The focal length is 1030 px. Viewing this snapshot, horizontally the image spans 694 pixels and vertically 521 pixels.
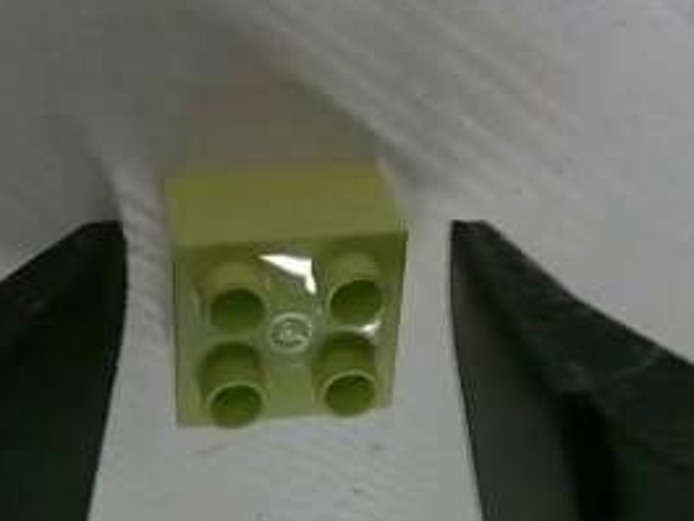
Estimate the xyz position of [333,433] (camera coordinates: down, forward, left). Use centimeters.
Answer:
(2.9, 18.2, 0.2)

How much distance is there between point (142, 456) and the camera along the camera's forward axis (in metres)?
0.175

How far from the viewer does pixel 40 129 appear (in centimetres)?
13.8

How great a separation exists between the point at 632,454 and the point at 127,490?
127 millimetres

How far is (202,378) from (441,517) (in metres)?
0.075

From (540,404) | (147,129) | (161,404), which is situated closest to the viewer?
(540,404)

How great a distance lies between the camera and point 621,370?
0.090m

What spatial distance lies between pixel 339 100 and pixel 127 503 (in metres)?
0.082

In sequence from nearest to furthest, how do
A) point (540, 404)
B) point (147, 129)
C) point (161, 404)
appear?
point (540, 404) < point (147, 129) < point (161, 404)

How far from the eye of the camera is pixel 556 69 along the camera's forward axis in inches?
5.91

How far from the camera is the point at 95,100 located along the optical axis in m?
0.137

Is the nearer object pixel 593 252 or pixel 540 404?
pixel 540 404

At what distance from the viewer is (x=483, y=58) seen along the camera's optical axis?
0.146 metres

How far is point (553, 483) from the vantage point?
3.46 inches

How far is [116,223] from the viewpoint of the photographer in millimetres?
148

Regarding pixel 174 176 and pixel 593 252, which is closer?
pixel 174 176

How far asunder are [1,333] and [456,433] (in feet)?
0.341

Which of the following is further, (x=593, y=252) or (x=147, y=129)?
(x=593, y=252)

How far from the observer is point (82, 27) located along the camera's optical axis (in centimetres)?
13.1

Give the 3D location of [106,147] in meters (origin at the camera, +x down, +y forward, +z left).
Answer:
(-0.016, 0.142, 0.034)

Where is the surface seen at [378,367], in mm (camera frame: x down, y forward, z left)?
(15, 148, -4)

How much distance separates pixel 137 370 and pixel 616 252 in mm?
80

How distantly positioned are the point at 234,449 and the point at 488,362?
2.81 inches
